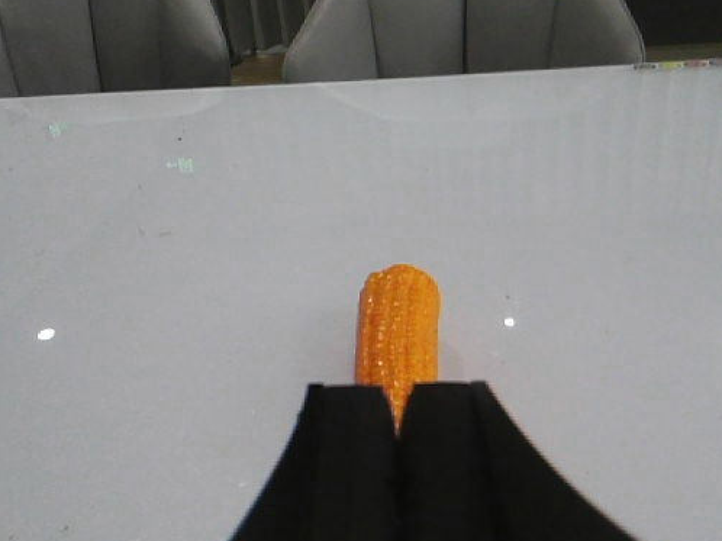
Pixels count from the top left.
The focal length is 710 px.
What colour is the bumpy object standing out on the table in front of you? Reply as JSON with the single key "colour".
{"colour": "orange"}
Where along the depth axis is the corn at pixel (399, 321), counting from the camera? Tell me briefly.
The camera depth at the corn at pixel (399, 321) is 368mm.
The surface at (203, 44) is how far from the corn at pixel (399, 321)? Use a full sentence.
The corn at pixel (399, 321) and the surface at (203, 44) sit about 870mm from each other.
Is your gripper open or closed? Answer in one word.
Closed
Tell me the distance from the viewpoint to the surface at (115, 508). Tell me briefly.
The camera is separated from the surface at (115, 508) by 335mm.
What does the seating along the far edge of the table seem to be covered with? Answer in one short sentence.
It seems to be covered with grey leather or something like it.
